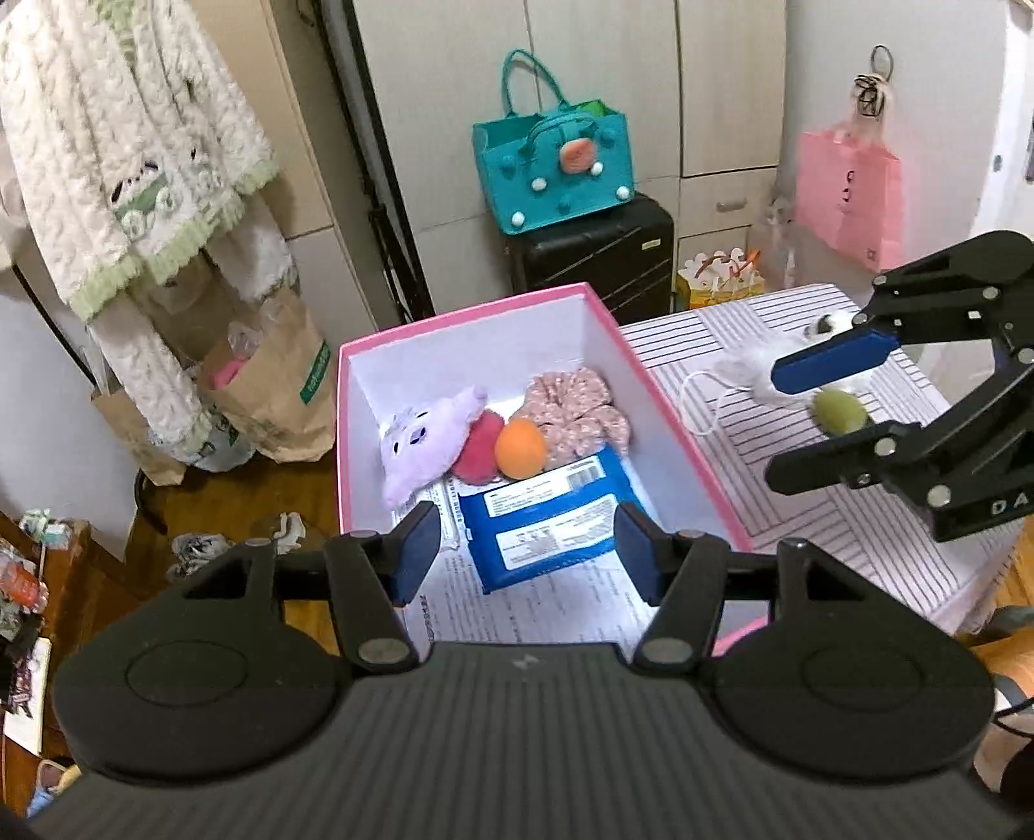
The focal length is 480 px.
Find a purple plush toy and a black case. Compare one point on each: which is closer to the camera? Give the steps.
Purple plush toy: at (421, 444), depth ≈ 33.7 cm
Black case: at (619, 249), depth ≈ 95.0 cm
Compare the depths: 33.7 < 95.0
Answer: purple plush toy
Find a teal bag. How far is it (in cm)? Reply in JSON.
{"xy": [522, 152], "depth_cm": 80.2}
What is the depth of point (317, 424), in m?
1.061
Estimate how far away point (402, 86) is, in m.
0.797
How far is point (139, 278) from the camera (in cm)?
57.2
